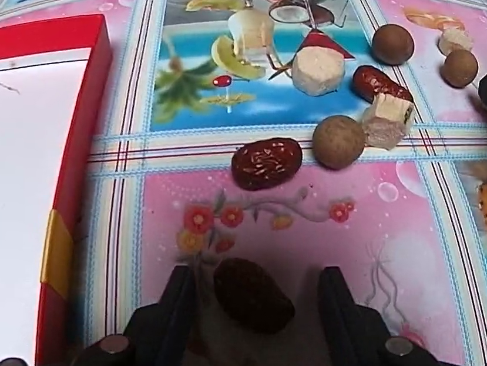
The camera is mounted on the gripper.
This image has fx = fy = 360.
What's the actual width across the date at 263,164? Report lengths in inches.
0.7 in
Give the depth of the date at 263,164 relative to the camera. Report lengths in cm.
13.0 cm
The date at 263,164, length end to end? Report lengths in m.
0.027 m
